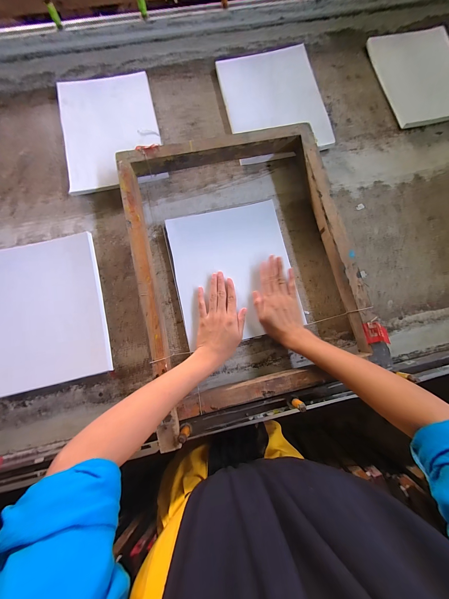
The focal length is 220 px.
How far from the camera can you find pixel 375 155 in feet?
1.66

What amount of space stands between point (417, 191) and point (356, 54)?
39.7 cm

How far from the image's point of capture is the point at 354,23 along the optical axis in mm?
564

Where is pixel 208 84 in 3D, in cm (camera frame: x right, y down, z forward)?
(-3.8, -50.9, 52.2)

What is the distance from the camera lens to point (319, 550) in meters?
0.15

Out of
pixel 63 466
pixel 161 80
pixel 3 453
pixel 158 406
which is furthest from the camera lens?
pixel 161 80

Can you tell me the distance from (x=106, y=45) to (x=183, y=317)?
682mm

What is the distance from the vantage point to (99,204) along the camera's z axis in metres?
0.46

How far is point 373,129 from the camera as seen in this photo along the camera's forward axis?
0.51m

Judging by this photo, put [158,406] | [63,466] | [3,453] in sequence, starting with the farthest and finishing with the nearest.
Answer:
[3,453] > [158,406] > [63,466]

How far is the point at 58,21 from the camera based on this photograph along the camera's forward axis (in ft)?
1.60

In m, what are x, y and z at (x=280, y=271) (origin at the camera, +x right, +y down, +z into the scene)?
(0.110, -0.054, 0.427)

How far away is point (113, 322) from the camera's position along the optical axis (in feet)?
1.39

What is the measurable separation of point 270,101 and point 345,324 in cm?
52.7

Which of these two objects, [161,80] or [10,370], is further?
[161,80]

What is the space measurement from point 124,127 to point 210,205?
0.861 ft

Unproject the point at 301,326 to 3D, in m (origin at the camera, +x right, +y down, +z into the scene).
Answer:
(0.137, 0.049, 0.391)

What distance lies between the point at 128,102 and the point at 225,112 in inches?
8.74

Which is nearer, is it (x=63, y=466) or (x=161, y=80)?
(x=63, y=466)

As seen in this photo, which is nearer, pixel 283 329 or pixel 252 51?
pixel 283 329

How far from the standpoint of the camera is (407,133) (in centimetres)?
51.2

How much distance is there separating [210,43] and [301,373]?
31.61 inches

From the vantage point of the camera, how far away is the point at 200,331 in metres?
0.40
